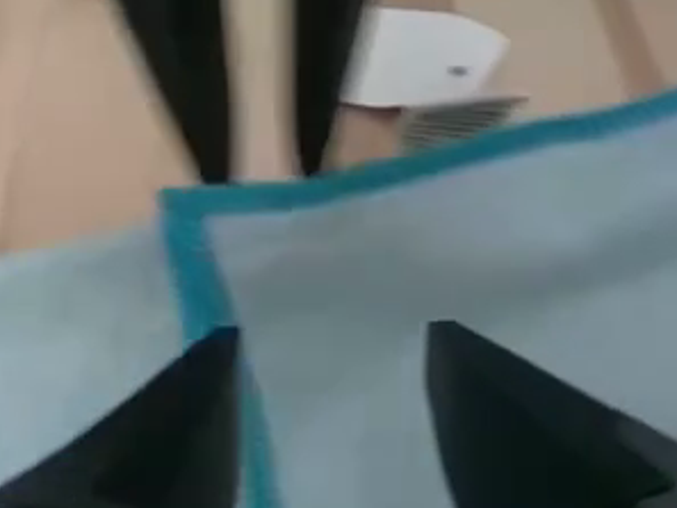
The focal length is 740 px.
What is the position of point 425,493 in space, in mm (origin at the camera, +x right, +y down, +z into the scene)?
(16, 46, 146)

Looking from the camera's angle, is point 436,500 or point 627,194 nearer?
point 436,500

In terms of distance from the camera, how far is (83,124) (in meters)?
0.213

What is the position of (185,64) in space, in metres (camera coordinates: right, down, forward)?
(-0.026, -0.032, 0.123)

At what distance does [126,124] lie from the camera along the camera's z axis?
210 millimetres

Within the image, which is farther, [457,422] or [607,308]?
[607,308]

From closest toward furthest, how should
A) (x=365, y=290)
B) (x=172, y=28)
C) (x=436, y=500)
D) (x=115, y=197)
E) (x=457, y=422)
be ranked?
1. (x=457, y=422)
2. (x=172, y=28)
3. (x=436, y=500)
4. (x=365, y=290)
5. (x=115, y=197)

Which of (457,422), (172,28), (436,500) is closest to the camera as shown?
(457,422)

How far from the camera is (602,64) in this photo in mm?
192

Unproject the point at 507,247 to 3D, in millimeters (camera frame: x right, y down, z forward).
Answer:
(37, -2, 169)

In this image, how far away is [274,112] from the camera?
0.202 m

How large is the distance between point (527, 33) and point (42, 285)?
0.476 ft

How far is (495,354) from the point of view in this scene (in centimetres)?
9.6

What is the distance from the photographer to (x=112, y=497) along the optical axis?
0.057 meters

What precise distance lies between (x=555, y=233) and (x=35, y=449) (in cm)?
12.6

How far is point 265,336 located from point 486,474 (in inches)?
3.43

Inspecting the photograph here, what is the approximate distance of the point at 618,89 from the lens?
0.615 ft

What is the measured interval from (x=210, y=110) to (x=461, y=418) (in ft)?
0.229

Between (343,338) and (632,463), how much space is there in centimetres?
10.0

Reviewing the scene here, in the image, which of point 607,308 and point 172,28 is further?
point 607,308

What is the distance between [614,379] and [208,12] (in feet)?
0.343

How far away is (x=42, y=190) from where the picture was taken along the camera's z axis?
203 mm

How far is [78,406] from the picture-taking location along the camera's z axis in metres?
0.166
